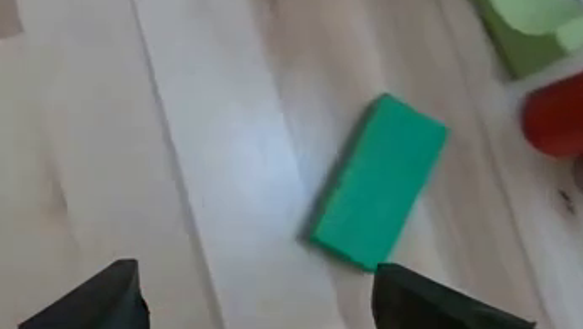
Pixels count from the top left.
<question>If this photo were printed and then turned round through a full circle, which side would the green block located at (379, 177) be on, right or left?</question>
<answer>right</answer>
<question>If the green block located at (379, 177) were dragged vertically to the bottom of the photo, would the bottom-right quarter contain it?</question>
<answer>yes</answer>
